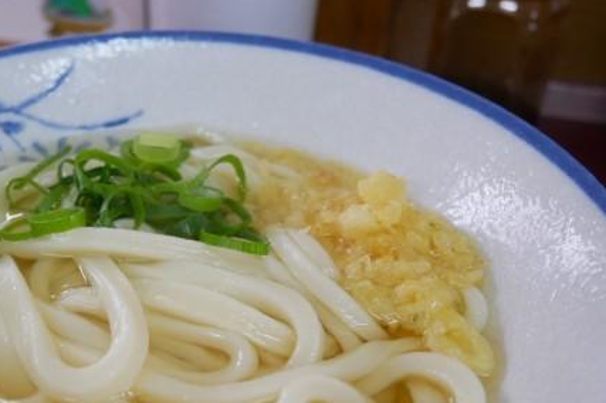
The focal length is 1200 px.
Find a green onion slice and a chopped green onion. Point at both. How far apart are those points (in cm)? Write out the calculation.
Green onion slice: at (236, 243), depth ≈ 26.0 cm
Chopped green onion: at (122, 197), depth ≈ 26.8 cm
Gap across the image ≈ 2.7 cm
Depth gap = 26.8 - 26.0 = 0.8 cm
Straight-line distance = √(gap across the image² + depth gap²) = √(2.7² + 0.8²) = 2.8 cm
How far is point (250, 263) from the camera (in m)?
0.261
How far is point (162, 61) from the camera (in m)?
0.297
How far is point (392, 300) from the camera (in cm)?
25.3
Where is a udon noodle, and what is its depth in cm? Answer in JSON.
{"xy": [153, 381], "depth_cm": 23.6}
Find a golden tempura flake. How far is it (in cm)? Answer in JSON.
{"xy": [382, 249], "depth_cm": 25.8}
